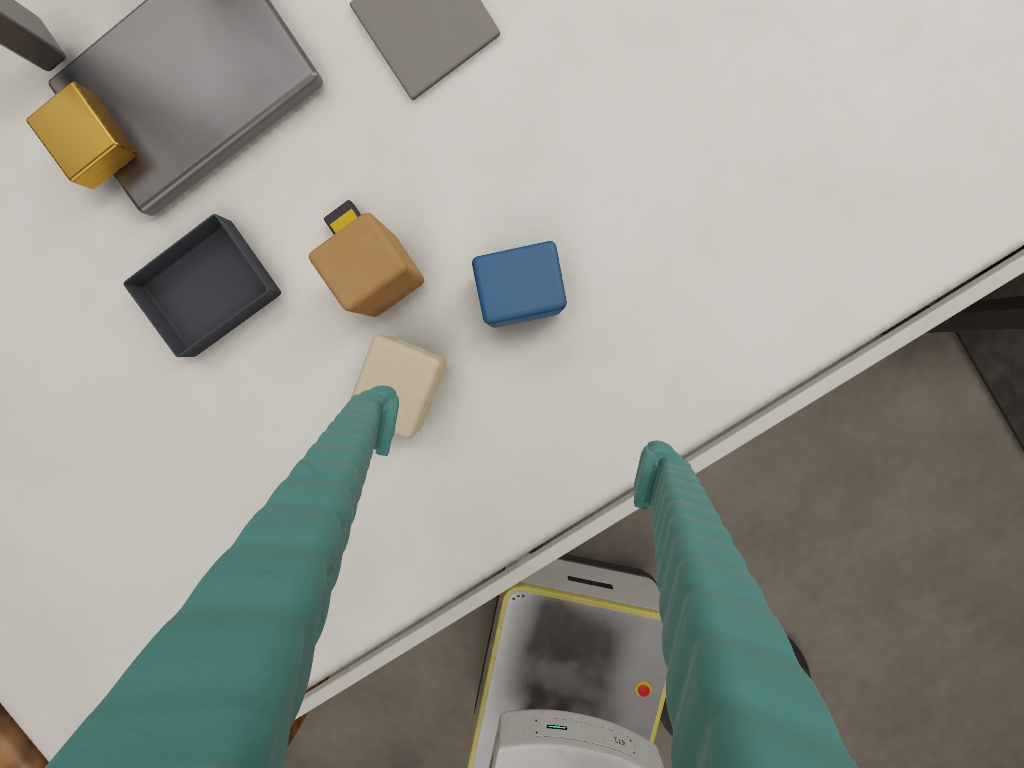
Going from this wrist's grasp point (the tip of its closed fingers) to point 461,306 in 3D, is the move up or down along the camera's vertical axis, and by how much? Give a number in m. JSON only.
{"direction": "up", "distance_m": 0.152}

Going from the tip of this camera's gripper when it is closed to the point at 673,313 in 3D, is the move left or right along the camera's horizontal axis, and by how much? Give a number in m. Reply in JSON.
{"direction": "right", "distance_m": 0.213}

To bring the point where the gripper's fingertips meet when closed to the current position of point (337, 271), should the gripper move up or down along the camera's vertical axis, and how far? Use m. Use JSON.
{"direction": "up", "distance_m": 0.173}

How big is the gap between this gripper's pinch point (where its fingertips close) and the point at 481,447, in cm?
23.8

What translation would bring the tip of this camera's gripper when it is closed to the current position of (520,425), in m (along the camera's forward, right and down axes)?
(0.224, 0.008, 0.012)

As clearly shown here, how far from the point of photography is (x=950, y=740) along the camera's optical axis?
135.5 centimetres

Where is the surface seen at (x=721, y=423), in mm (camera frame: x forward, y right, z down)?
(515, 288, 54)

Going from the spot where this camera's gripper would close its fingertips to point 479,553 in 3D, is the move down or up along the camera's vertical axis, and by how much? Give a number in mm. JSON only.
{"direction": "down", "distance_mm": 200}

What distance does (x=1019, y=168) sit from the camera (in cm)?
47.4

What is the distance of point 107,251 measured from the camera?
1.701 feet

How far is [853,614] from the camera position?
132.2cm

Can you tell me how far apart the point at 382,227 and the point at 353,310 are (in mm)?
101

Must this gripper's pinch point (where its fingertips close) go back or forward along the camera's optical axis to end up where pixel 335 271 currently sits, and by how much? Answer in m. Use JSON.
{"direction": "forward", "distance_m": 0.123}

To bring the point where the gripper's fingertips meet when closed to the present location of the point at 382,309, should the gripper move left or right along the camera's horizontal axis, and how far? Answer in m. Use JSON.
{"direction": "left", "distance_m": 0.175}

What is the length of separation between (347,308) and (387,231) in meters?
0.106

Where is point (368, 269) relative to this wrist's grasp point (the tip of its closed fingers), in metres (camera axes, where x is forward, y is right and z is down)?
(0.122, -0.165, -0.175)

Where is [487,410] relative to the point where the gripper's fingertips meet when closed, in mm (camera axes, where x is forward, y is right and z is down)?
(224, -38, -9)

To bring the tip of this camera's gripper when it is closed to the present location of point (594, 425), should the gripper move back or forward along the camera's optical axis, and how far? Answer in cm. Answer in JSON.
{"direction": "forward", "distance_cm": 22.1}

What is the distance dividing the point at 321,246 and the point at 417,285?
0.118 meters

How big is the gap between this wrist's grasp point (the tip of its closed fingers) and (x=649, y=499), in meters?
0.105
